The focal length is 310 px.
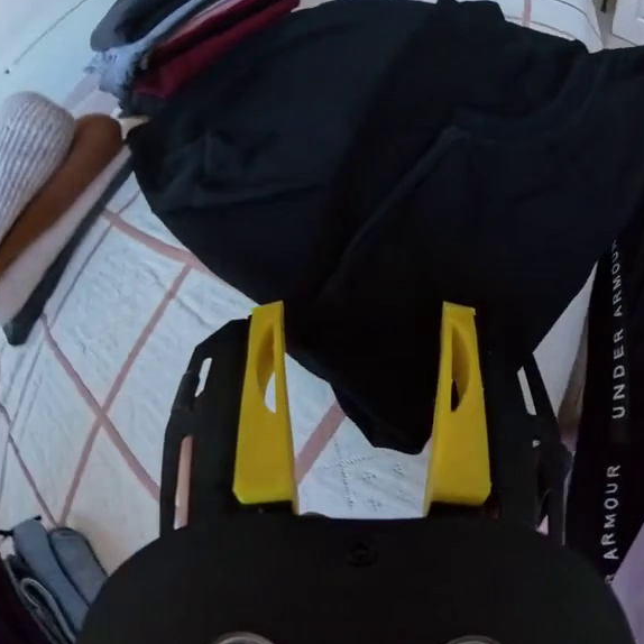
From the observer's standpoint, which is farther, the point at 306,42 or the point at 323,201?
the point at 306,42

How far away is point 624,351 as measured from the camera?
0.199m

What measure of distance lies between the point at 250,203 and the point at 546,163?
0.262m

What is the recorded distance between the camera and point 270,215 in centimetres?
25.2

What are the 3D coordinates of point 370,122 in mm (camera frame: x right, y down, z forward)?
(42, -183, 252)

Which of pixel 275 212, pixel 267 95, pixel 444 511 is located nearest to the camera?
pixel 444 511

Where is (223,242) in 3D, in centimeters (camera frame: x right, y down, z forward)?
(-8.6, -6.8, 26.1)

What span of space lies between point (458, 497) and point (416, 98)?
1.053 feet

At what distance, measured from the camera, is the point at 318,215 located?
0.775ft

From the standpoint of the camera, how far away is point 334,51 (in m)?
0.317

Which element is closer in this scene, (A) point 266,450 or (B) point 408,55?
(A) point 266,450

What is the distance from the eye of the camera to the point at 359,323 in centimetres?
20.1

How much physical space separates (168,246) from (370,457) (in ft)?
0.900

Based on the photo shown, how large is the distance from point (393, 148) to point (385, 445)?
22.9 centimetres

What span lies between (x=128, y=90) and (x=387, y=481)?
56.8 centimetres

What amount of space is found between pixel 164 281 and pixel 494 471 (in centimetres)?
30.6

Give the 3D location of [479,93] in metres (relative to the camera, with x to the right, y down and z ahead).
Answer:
(0.149, -0.221, 0.230)

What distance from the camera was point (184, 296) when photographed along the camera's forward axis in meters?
0.269

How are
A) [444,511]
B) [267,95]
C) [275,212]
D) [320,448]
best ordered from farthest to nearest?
[267,95] > [275,212] > [320,448] > [444,511]

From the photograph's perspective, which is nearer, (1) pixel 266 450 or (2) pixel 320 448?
(1) pixel 266 450

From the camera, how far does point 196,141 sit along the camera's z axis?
307 millimetres

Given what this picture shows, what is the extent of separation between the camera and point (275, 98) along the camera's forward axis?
1.029ft

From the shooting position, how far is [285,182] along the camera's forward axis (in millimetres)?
259
